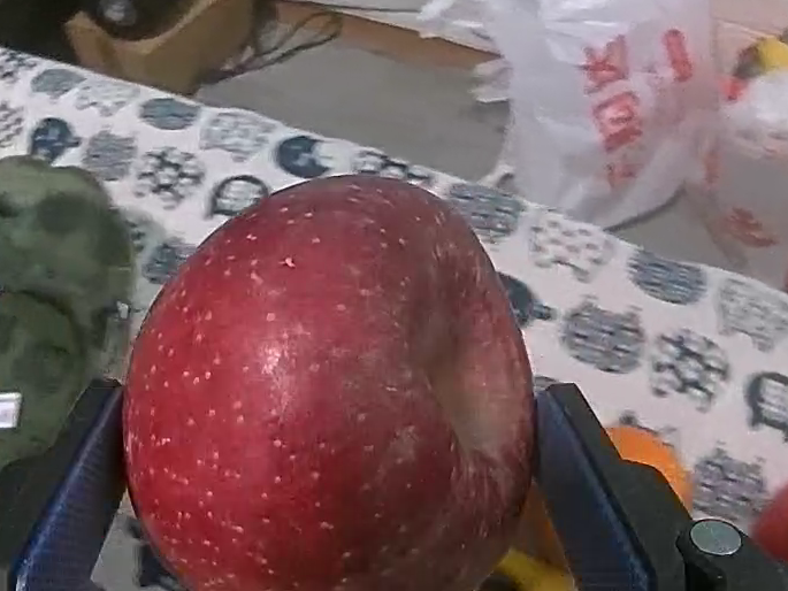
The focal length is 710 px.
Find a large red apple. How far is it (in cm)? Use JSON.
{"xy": [326, 382], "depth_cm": 8.1}
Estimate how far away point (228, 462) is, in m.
0.081
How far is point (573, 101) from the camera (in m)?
0.689
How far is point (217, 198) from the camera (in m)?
0.390
